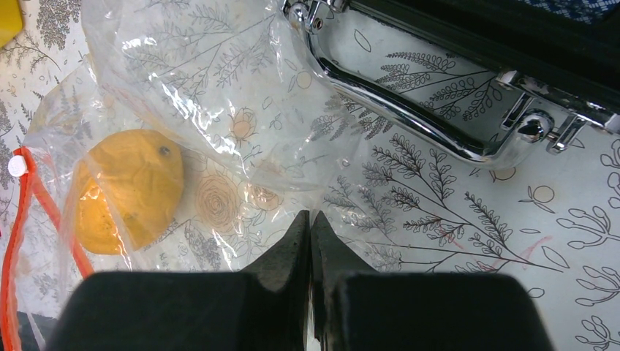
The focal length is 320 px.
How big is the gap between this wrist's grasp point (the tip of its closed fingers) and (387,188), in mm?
39

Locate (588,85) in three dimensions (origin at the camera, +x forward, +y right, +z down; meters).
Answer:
(0.084, 0.074, -0.025)

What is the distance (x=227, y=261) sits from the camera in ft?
0.68

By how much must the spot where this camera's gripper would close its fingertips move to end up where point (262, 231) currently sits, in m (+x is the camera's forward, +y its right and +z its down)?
(0.041, -0.030, 0.013)

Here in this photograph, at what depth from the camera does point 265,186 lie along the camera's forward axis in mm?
183

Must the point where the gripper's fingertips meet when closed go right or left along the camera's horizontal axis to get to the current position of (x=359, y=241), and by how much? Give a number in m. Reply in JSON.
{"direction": "right", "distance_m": 0.025}

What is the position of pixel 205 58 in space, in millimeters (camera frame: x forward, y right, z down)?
(192, -65, -73)

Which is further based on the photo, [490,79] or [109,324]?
[490,79]

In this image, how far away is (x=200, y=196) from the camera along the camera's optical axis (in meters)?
0.21

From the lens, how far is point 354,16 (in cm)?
14.7

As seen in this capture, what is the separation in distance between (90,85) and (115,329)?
0.28m

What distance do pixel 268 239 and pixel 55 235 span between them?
0.864ft

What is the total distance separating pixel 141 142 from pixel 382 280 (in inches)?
7.98

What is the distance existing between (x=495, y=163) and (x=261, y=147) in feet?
0.39

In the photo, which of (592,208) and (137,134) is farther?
(137,134)

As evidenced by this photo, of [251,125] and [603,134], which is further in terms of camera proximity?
[251,125]

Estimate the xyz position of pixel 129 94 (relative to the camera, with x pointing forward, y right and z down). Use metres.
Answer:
(0.225, -0.132, -0.061)

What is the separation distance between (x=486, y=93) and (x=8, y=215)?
486mm

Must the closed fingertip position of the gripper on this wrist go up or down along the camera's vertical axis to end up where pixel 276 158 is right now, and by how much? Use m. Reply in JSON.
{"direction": "up", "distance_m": 0.030}

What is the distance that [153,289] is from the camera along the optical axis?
33mm

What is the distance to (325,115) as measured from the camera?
16.1 centimetres

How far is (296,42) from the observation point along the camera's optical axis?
0.533 ft

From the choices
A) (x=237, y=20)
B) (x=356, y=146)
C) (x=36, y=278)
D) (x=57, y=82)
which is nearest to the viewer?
(x=356, y=146)

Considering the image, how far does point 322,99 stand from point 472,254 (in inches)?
3.99

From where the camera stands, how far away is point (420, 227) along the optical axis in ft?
0.48

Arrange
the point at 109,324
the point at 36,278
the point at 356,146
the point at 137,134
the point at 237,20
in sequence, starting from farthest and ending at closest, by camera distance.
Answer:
the point at 36,278
the point at 137,134
the point at 237,20
the point at 356,146
the point at 109,324

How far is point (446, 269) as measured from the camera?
0.14 meters
